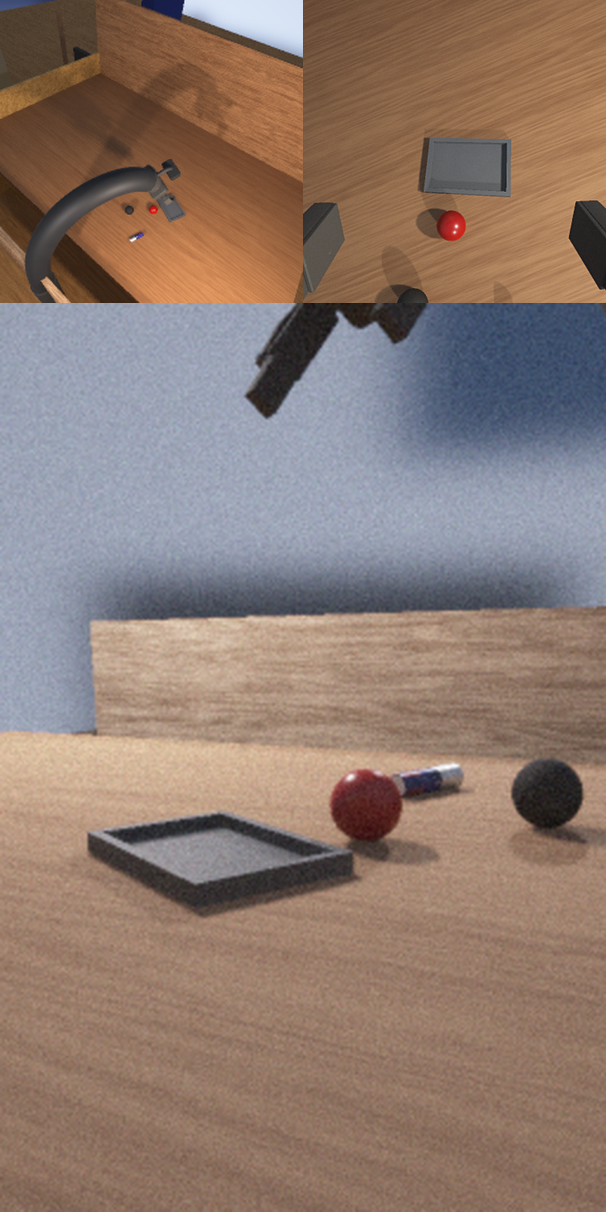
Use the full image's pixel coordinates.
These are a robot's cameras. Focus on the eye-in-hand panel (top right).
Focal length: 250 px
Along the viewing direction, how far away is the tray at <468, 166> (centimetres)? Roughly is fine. 41
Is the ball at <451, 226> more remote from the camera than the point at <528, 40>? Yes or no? no
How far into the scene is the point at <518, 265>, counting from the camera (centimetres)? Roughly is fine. 36
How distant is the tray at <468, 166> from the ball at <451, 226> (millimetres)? 103
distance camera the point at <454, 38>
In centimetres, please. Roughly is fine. 50
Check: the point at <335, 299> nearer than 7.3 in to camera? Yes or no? no
